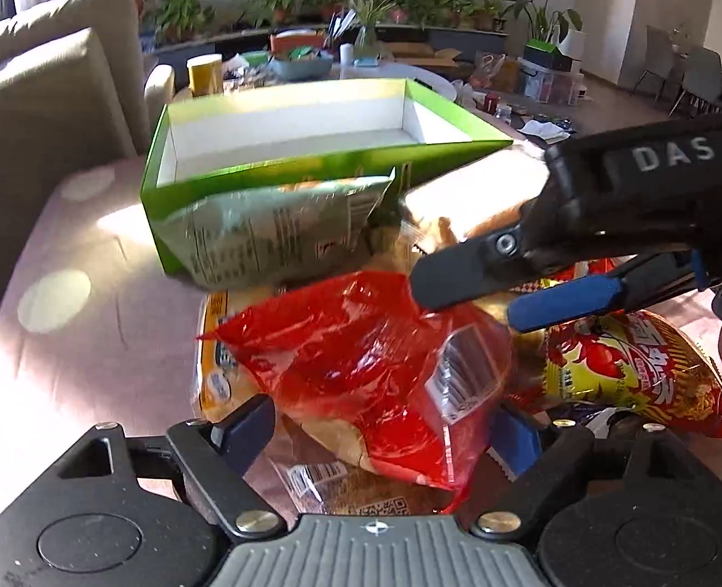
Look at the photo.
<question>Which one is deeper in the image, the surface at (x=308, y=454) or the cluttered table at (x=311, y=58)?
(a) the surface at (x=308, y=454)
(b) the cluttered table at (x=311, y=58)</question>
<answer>(b)</answer>
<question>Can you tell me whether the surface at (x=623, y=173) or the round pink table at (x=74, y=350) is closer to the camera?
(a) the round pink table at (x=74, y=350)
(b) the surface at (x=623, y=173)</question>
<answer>(b)</answer>
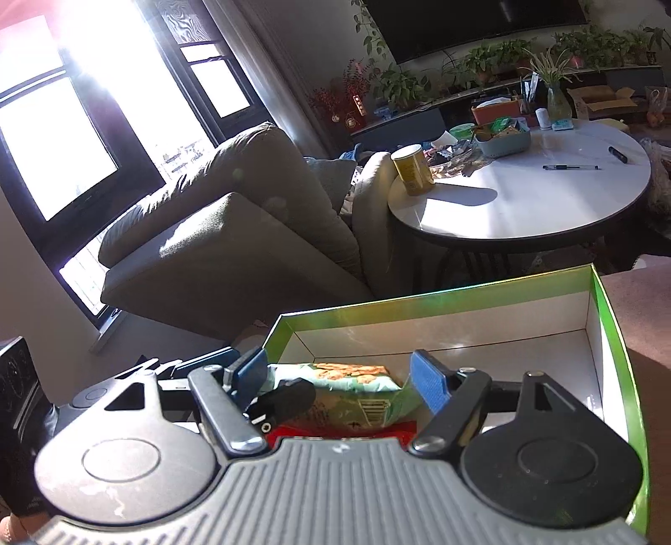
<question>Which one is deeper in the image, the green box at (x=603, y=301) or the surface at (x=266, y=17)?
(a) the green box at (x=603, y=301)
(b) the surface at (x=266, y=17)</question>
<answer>(b)</answer>
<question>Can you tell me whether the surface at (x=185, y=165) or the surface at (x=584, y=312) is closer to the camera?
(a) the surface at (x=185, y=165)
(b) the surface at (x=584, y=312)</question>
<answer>(b)</answer>
